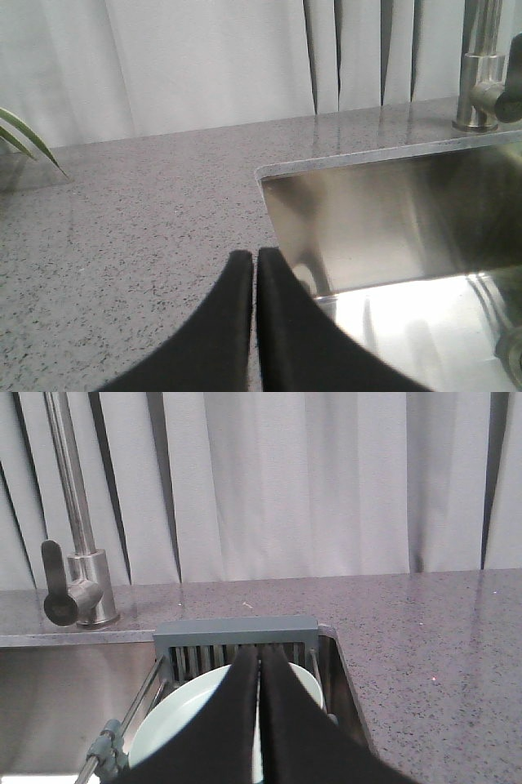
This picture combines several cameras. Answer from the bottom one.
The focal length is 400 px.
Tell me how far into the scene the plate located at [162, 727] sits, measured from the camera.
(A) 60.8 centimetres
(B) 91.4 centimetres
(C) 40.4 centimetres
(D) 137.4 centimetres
(C) 40.4 centimetres
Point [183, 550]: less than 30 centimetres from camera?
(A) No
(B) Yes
(A) No
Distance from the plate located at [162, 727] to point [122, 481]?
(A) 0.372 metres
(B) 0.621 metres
(A) 0.372 metres
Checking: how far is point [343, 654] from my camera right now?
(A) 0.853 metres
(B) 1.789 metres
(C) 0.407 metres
(C) 0.407 metres
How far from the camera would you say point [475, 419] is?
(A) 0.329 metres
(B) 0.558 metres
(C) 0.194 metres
(B) 0.558 metres
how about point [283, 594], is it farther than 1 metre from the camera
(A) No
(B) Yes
(A) No
